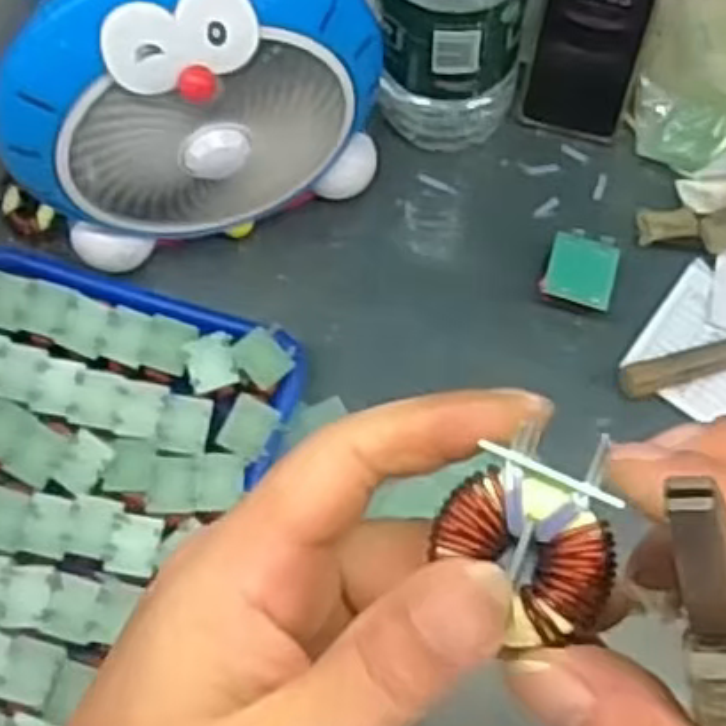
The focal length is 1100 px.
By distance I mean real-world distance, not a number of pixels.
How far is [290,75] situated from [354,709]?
19.30 inches

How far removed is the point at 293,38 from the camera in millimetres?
639

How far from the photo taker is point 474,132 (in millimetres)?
835

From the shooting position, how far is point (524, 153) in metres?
0.830

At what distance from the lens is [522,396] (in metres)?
0.263

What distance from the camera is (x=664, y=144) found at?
80.4 centimetres

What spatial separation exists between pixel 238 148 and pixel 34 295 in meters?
0.182

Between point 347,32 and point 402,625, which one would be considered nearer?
point 402,625

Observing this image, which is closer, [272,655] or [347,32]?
[272,655]

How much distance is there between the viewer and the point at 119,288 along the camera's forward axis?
0.768 metres

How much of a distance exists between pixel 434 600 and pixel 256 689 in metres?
0.045

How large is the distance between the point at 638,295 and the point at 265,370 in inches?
10.70

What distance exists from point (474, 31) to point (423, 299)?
0.207 meters

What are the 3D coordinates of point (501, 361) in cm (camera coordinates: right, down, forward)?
(9.9, -0.2, 78.2)

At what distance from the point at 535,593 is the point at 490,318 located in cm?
56.2

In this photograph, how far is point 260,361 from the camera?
735 mm

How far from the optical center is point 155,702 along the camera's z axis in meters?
0.245

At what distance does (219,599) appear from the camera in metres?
0.250

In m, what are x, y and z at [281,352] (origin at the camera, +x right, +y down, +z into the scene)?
(-0.053, -0.009, 0.740)

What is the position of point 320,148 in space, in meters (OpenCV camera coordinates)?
(-0.028, -0.145, 0.732)
